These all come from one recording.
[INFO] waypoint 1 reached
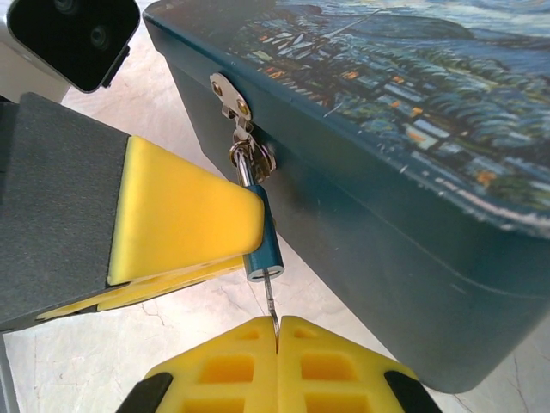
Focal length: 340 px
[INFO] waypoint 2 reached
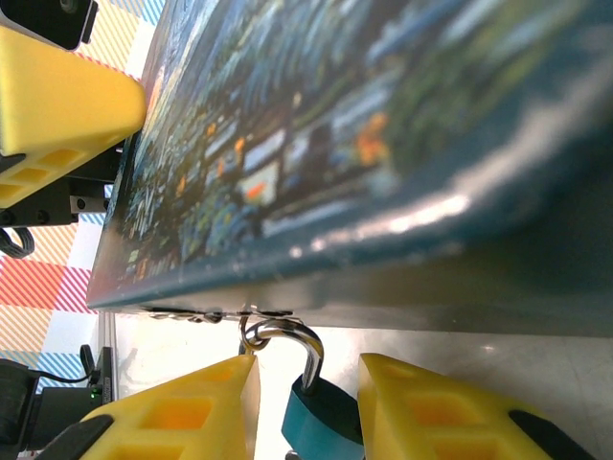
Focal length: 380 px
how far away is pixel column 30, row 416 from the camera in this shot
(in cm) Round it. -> 38
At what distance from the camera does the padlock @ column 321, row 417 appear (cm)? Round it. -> 9
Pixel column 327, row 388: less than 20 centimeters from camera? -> Yep
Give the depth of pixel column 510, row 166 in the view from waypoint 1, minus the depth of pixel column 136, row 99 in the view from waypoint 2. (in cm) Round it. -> -7
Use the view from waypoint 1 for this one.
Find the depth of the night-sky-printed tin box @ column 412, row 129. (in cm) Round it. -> 6
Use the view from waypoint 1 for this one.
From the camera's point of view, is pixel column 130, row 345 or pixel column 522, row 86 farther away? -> pixel column 130, row 345
